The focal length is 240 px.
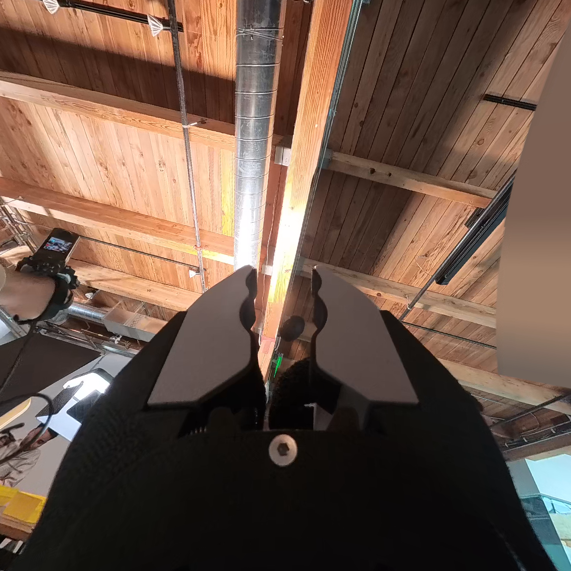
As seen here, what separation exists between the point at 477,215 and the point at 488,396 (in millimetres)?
3764

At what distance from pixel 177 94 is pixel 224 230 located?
138.2 centimetres

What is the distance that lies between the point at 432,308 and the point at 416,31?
8.125 feet

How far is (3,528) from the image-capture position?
119.4 centimetres

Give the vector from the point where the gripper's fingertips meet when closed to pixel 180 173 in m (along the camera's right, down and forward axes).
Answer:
(-1.170, -1.241, 2.540)

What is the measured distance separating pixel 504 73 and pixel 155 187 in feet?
10.915

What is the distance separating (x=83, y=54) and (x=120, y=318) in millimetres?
3064

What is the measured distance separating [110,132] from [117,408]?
3.499 metres

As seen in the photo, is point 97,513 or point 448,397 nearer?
point 97,513

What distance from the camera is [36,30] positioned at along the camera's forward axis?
2.105 m

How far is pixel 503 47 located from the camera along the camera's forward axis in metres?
1.605

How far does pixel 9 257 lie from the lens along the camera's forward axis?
388.4 centimetres

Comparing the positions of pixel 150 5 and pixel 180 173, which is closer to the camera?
pixel 150 5

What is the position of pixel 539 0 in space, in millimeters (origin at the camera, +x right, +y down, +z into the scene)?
(1547, -1733, 1457)

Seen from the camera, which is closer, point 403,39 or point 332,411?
point 332,411

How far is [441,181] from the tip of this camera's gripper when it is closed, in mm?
2522

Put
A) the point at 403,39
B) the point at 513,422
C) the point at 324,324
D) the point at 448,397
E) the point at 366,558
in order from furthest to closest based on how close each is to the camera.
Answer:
the point at 513,422
the point at 403,39
the point at 324,324
the point at 448,397
the point at 366,558

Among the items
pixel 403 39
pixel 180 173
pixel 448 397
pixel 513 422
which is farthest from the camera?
pixel 513 422

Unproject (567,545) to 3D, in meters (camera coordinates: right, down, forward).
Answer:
(4.068, 3.755, 3.455)

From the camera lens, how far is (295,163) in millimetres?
1667

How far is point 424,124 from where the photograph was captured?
195.8 centimetres

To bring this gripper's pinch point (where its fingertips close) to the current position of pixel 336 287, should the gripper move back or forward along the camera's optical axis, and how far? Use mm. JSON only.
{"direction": "back", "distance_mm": 38}

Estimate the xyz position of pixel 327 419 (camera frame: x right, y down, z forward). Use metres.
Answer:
(0.016, 0.051, 0.091)

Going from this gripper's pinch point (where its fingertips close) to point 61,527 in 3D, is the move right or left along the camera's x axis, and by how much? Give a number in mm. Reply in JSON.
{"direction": "left", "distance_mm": 39}

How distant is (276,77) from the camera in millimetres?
1405

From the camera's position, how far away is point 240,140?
62.55 inches

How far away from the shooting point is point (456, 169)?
2.106m
